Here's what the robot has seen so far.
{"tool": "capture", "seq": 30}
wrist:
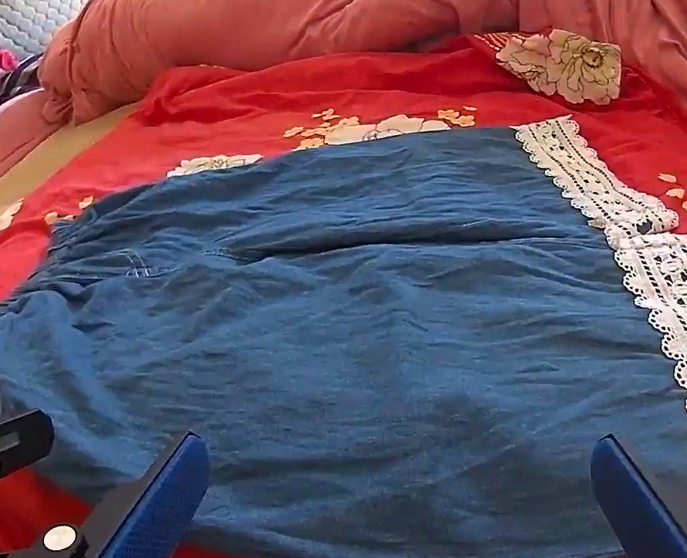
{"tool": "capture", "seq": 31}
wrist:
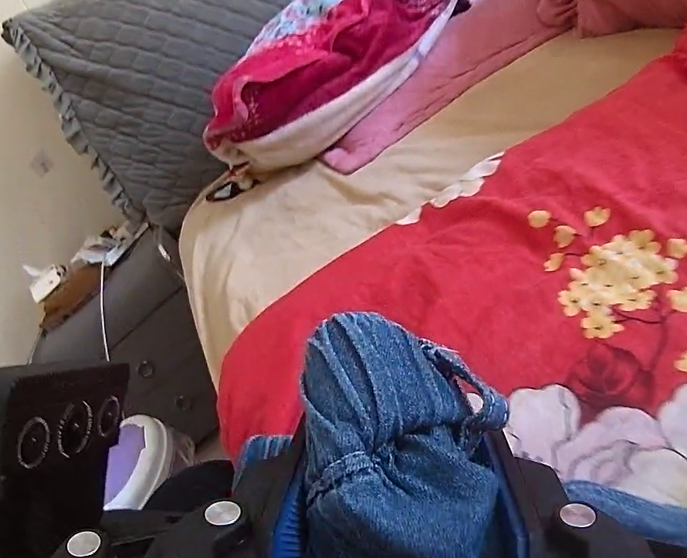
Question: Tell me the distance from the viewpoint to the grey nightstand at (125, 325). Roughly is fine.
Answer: 913 millimetres

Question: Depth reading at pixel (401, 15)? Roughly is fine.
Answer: 689 millimetres

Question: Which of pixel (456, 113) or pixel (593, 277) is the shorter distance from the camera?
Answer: pixel (593, 277)

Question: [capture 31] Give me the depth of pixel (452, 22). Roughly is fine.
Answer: 770 millimetres

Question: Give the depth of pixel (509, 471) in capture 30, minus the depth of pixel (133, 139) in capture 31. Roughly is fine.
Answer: -716 millimetres

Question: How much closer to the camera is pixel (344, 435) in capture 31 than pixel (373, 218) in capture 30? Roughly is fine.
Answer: 223 millimetres

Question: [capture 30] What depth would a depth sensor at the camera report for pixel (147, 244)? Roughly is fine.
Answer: 339 millimetres

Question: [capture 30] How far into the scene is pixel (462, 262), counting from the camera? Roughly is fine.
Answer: 263 millimetres

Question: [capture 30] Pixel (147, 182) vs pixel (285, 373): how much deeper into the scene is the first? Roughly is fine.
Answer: 256 millimetres

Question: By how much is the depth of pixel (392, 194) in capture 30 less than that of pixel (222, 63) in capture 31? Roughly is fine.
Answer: 514 millimetres

